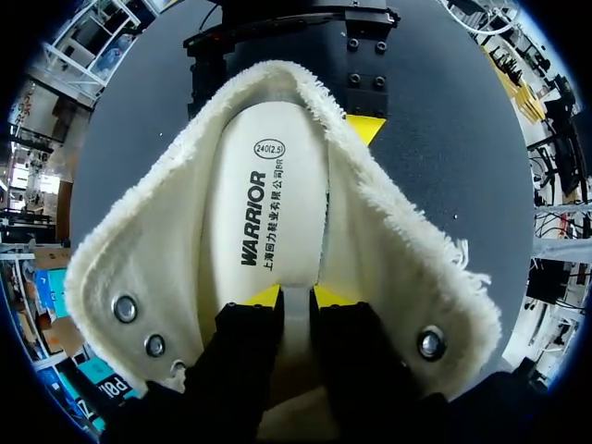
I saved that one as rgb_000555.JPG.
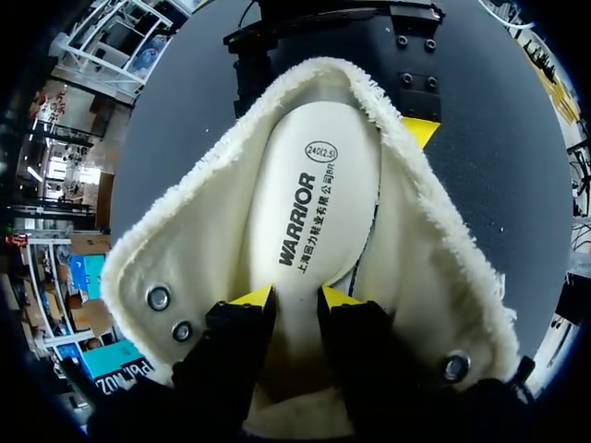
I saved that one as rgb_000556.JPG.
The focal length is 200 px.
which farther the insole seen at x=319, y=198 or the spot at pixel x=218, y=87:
the spot at pixel x=218, y=87
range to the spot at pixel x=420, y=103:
67 millimetres
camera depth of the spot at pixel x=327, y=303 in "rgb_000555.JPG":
83 millimetres
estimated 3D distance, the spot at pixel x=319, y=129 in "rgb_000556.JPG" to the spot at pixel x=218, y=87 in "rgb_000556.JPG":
140 millimetres
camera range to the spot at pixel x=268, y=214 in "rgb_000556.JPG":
105 millimetres
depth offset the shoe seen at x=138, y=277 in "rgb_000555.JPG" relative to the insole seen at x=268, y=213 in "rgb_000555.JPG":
-57 millimetres
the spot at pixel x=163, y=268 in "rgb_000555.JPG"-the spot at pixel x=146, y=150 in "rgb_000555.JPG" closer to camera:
the spot at pixel x=163, y=268 in "rgb_000555.JPG"
